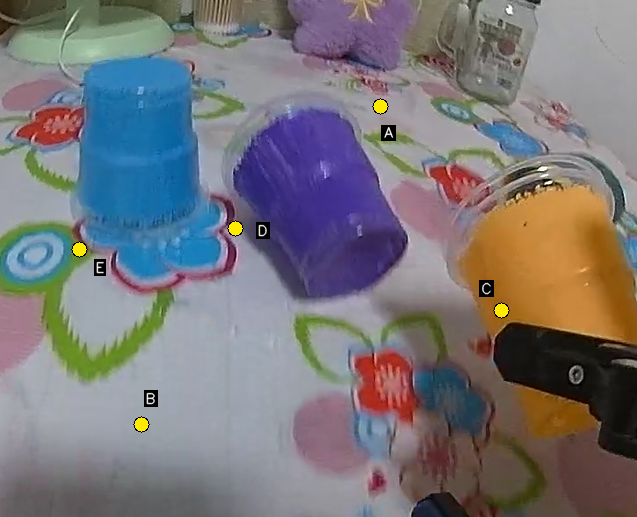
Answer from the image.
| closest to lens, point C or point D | point C |
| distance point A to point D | 248 millimetres |
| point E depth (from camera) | 250 millimetres |
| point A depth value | 478 millimetres |
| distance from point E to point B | 109 millimetres |
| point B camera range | 184 millimetres |
